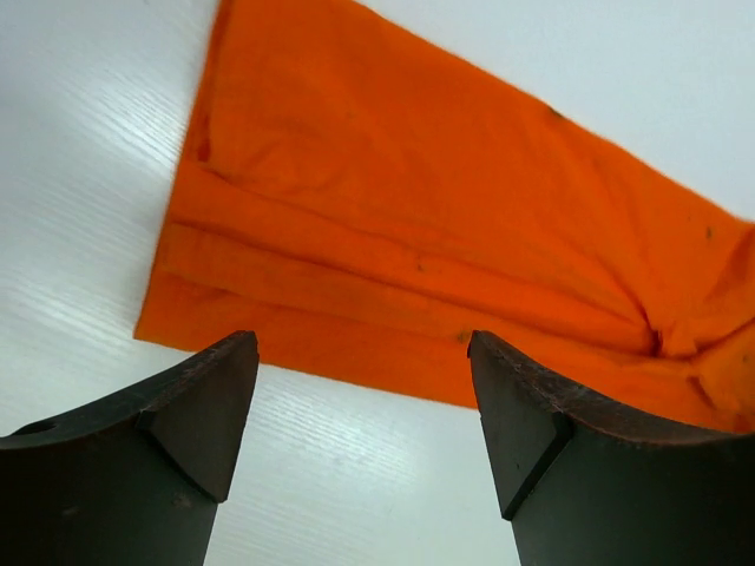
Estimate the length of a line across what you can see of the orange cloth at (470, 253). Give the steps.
Physical size ≈ 21.1 cm
Edge pixels: (441, 399), (505, 84)
Size in pixels = √((505 − 441)² + (399 − 84)²) = 321 px
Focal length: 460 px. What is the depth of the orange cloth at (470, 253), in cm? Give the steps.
Depth = focal length × physical size ÷ size in pixels = 460 × 21.1 ÷ 321 = 30.2 cm
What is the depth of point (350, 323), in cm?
28.8
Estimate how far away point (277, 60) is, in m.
0.243
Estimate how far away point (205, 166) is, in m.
0.240
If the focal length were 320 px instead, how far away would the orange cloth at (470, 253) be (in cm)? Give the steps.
Depth = focal length × physical size ÷ size in pixels = 320 × 21.1 ÷ 321 = 21.0 cm
